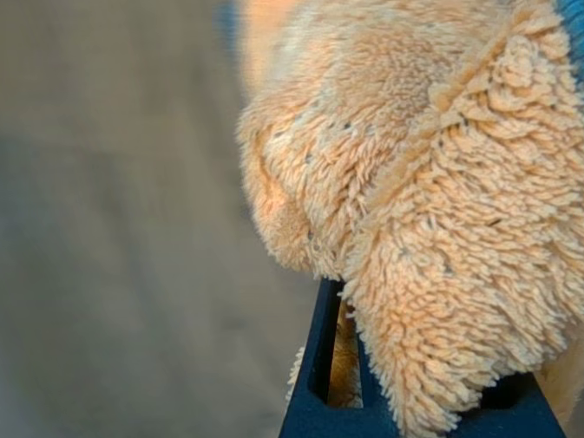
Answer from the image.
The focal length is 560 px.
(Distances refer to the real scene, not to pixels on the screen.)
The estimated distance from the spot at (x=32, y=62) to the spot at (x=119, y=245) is 4.0 in.
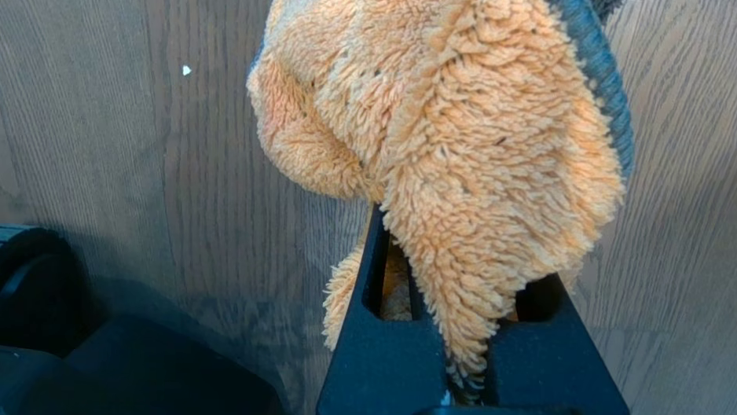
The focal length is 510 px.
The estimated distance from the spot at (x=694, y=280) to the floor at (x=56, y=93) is 23.0 in.
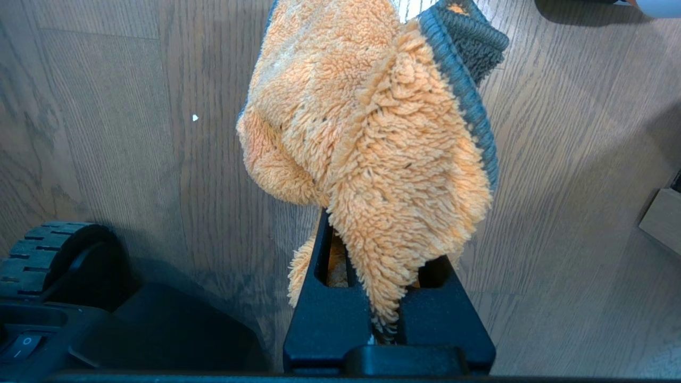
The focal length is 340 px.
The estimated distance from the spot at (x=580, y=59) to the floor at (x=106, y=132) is 21.8 in.
